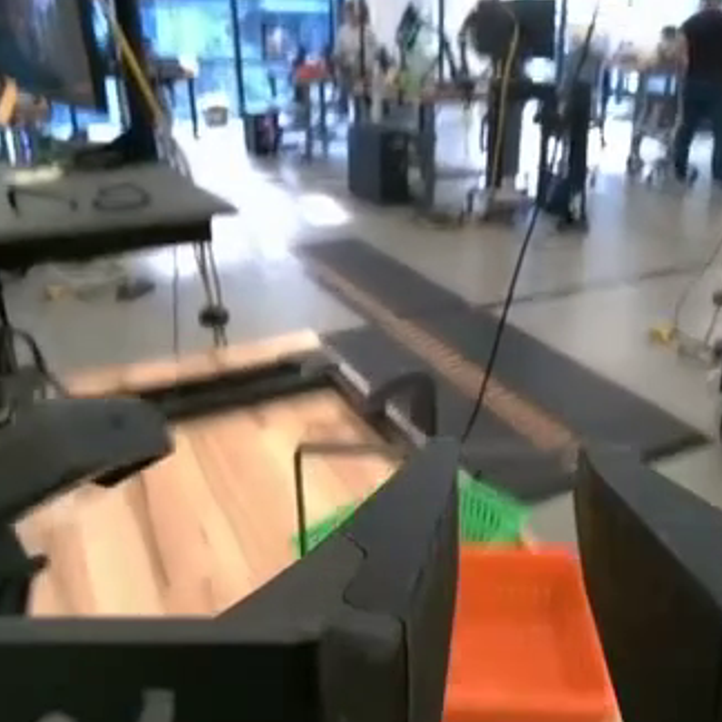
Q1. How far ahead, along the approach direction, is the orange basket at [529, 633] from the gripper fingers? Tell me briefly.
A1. Estimated 252 millimeters.

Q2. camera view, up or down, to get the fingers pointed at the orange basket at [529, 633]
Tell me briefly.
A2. Down, in its own frame.

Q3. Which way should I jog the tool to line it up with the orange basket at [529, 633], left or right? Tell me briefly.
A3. Right, as far as I can tell.

